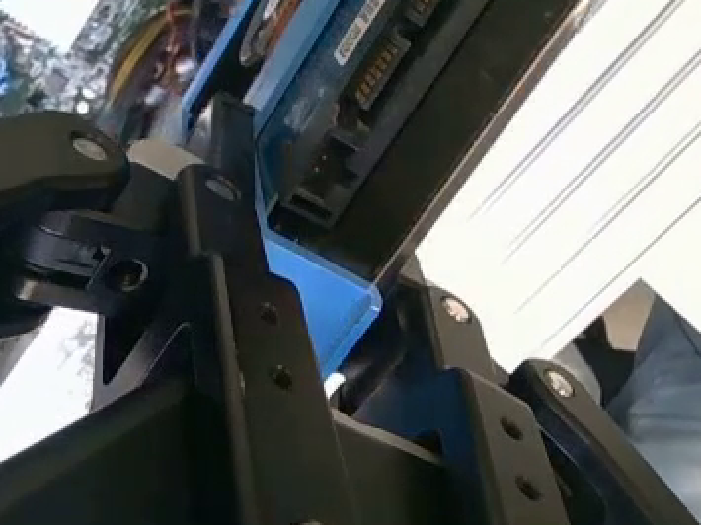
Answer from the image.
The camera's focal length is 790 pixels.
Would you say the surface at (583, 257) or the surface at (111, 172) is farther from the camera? surface at (583, 257)
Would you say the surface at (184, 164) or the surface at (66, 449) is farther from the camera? surface at (184, 164)
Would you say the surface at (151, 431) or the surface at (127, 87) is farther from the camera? surface at (127, 87)
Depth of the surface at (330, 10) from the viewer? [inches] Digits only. 5.8
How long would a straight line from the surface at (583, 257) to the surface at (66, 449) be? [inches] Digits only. 22.9
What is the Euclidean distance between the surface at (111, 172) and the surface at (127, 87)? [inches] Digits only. 12.6
